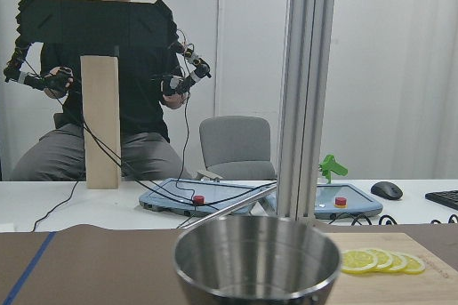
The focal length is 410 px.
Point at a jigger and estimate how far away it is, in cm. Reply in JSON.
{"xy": [240, 303], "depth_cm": 16.5}
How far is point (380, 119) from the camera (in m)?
2.76
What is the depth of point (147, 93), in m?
1.62
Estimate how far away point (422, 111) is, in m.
2.66
